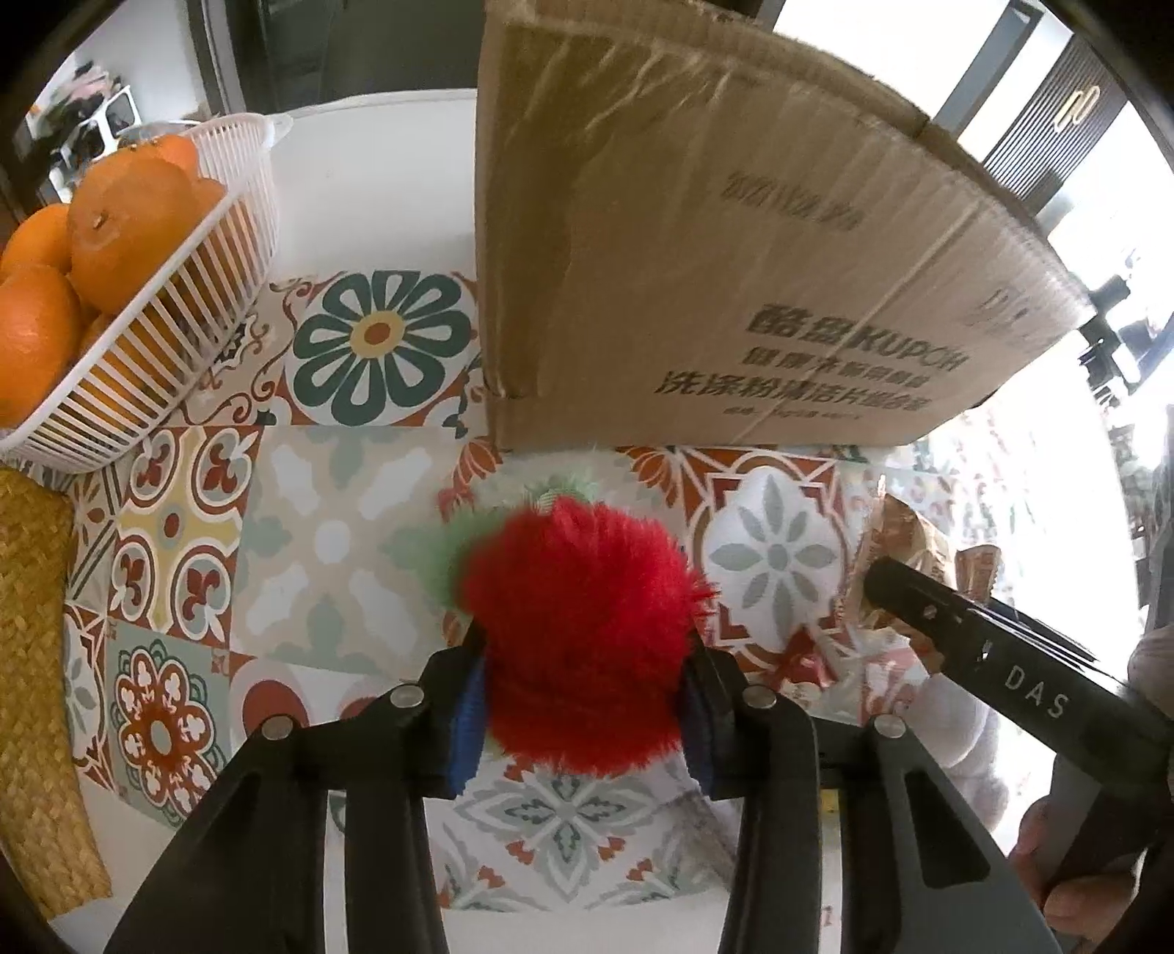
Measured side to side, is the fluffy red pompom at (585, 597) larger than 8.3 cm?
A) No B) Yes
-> A)
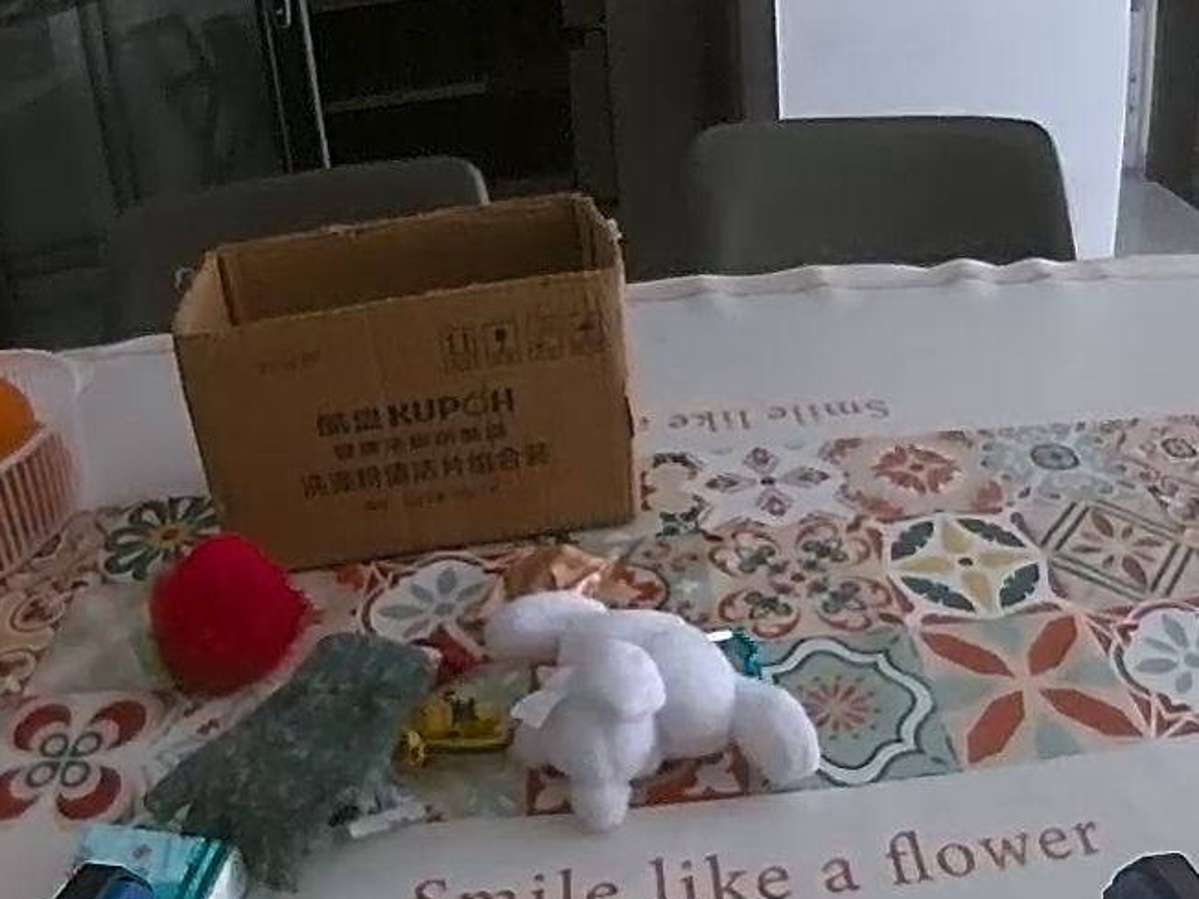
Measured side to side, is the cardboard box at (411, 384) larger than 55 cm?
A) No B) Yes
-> A)
